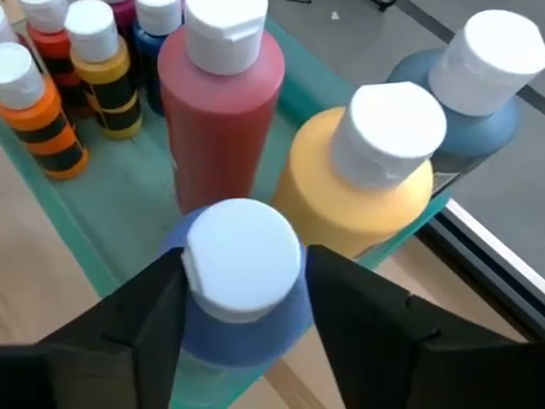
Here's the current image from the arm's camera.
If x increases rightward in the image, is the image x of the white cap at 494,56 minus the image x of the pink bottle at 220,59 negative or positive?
positive
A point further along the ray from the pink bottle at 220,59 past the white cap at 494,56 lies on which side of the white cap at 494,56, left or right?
right
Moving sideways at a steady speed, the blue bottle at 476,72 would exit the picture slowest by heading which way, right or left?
left
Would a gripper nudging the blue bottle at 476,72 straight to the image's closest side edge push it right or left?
right
